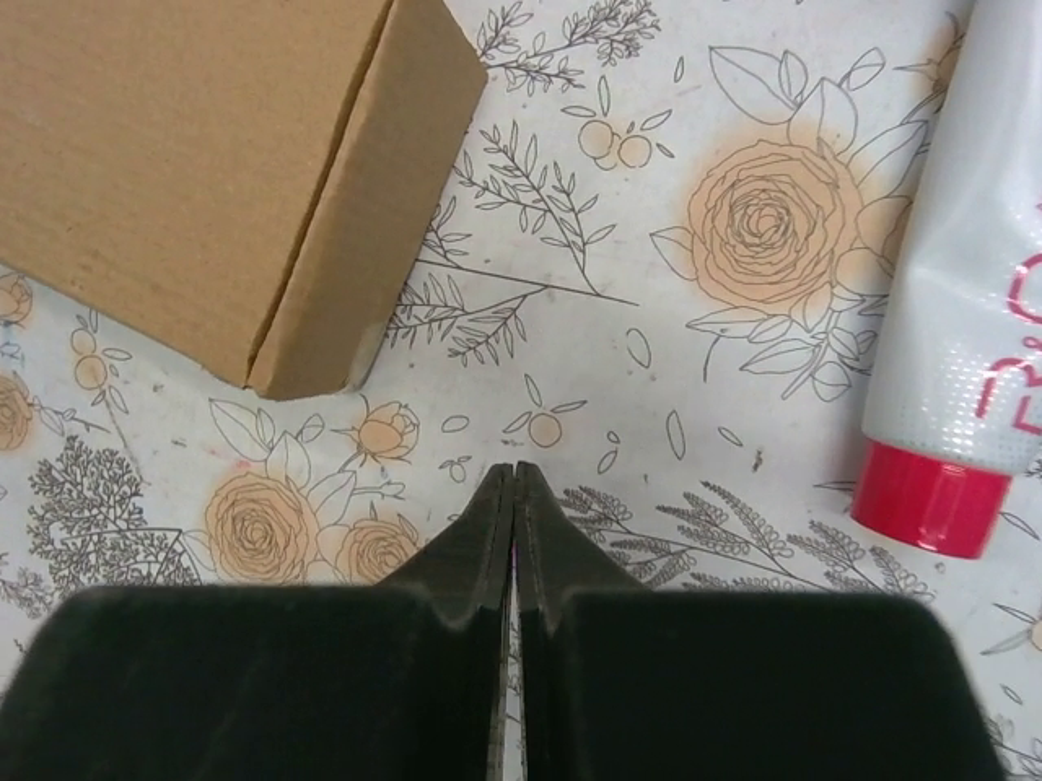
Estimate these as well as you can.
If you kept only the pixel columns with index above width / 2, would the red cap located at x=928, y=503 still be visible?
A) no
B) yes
B
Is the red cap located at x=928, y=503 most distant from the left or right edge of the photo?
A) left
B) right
A
